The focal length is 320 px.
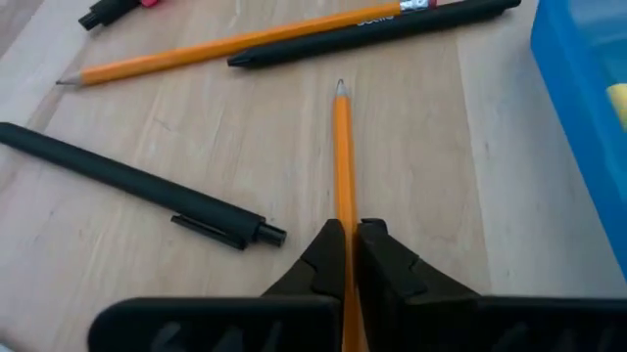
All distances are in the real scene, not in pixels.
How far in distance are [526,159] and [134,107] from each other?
0.554 ft

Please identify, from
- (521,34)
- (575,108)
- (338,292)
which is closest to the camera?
(338,292)

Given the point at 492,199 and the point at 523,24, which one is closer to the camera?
the point at 492,199

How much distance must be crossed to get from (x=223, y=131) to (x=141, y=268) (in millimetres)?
63

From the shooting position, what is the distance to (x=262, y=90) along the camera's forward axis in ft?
0.47

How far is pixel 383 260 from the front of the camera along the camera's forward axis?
74 mm

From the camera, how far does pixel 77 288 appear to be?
0.387 feet

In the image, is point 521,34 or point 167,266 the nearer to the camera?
point 167,266

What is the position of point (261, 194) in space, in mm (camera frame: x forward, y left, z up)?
(124, 21, -6)

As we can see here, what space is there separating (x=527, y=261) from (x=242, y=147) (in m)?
0.11

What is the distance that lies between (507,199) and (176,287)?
0.12 m

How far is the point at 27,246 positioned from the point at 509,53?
0.708ft

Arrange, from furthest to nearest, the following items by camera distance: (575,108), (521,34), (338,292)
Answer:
(521,34) > (575,108) > (338,292)

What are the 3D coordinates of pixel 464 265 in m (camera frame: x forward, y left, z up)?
(0.105, -0.050, -0.029)

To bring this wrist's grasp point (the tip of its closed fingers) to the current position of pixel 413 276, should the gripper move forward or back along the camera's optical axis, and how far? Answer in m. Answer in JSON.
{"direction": "back", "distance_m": 0.043}

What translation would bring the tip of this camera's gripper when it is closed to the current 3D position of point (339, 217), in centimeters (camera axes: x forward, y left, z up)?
(0.4, 0.2, 0.5)

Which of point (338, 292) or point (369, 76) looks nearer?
point (338, 292)

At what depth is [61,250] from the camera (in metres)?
0.12

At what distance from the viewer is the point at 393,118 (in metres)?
0.13

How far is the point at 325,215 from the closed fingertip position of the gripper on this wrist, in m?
0.01

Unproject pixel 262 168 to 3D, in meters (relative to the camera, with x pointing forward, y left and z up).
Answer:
(0.128, 0.021, 0.004)

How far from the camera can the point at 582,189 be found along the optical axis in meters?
0.11

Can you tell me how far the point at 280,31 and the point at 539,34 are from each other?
0.11 meters

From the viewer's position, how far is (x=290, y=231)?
0.12 m

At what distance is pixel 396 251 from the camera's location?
0.08m

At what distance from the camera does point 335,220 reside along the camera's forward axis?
0.340 ft

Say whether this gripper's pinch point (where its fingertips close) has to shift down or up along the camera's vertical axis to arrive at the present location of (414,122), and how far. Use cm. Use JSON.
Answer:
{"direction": "up", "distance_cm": 4.1}
